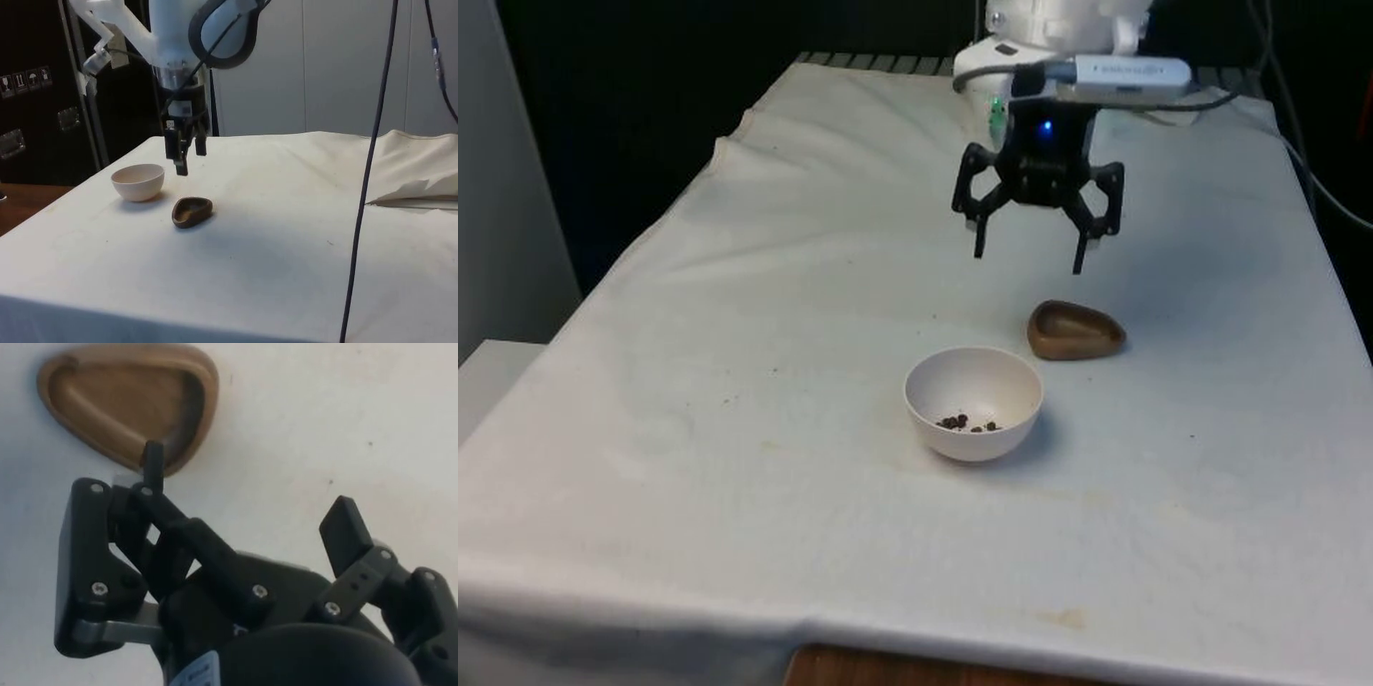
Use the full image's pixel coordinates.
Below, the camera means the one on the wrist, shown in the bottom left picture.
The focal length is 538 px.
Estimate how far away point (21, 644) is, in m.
0.429
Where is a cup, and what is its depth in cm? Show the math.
Position in the image: (130, 400)
Edge pixels: (38, 387), (212, 417)
Size in pixels = sqrt((212 - 38)^2 + (417 - 387)^2) = 177 px
True size ≈ 10.0 cm
Distance from the camera = focal length * true size / size in pixels = 538 * 10.0 / 177 = 30.4 cm
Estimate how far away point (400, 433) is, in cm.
34.5
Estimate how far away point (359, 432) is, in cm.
34.2
